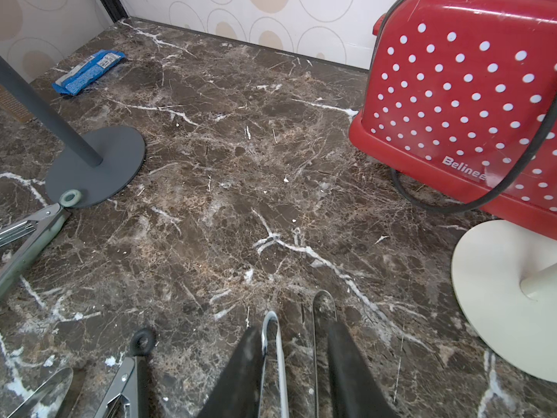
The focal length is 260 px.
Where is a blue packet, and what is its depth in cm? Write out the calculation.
Pixel: (78, 78)
Endpoints: (58, 92), (114, 51)
Size in the image = √((114 − 58)² + (92 − 51)²) = 69 px
Real size ≈ 12.4 cm
Distance from the camera = focal length × real size / size in the image = 260 × 12.4 / 69 = 46.7 cm
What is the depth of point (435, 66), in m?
0.22
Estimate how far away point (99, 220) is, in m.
0.33
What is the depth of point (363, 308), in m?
0.26
